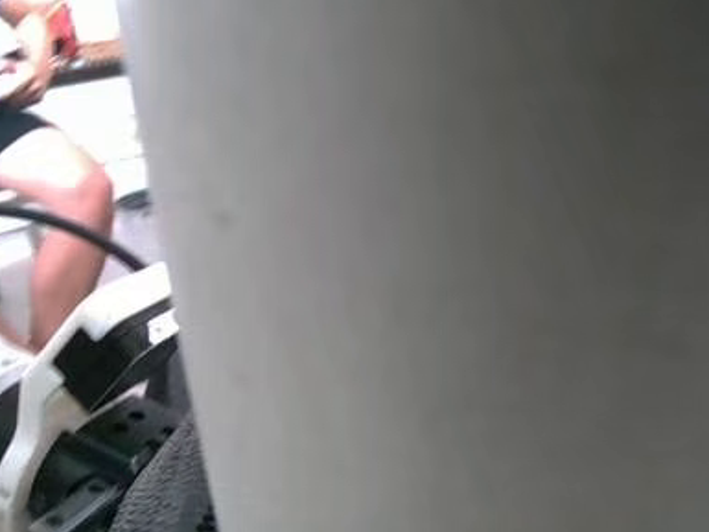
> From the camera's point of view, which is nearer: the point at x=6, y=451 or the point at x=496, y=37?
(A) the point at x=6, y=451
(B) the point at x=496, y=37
(B)
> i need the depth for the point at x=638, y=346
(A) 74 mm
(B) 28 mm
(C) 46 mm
(C)
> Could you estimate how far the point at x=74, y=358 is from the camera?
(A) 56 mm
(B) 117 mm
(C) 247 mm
(C)
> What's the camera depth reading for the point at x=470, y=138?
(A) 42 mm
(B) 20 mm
(A)
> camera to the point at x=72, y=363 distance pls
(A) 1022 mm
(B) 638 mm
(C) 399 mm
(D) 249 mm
(D)
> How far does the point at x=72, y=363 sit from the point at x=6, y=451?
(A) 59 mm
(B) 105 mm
(A)
